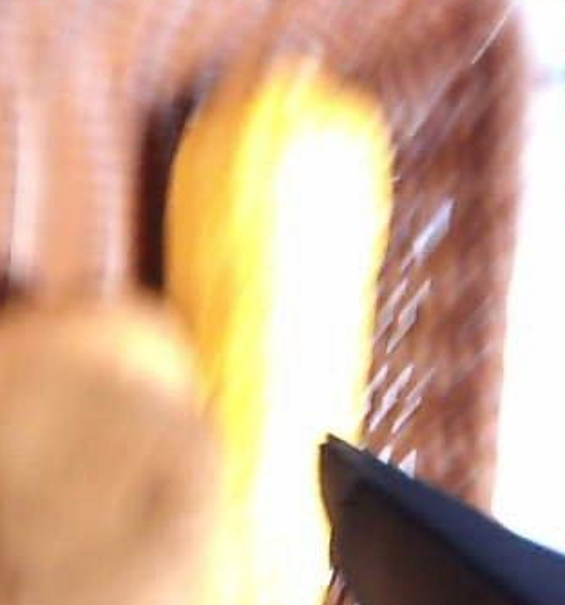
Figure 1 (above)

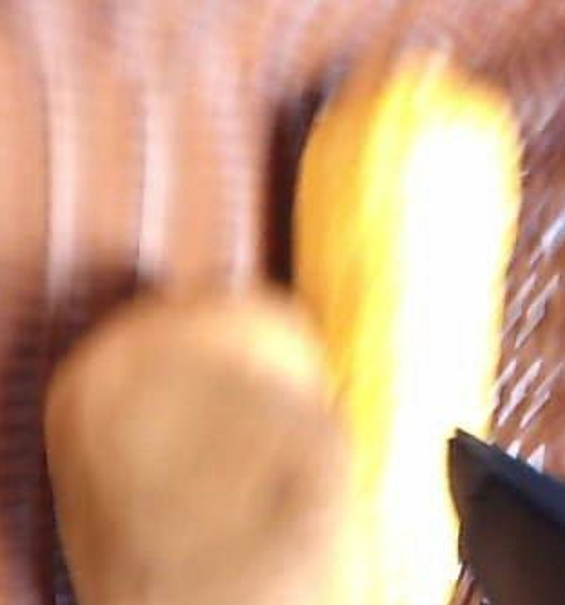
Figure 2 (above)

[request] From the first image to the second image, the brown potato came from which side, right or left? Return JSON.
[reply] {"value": "left"}
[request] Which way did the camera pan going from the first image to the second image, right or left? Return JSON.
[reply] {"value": "left"}
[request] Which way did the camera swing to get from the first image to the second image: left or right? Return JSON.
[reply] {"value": "left"}
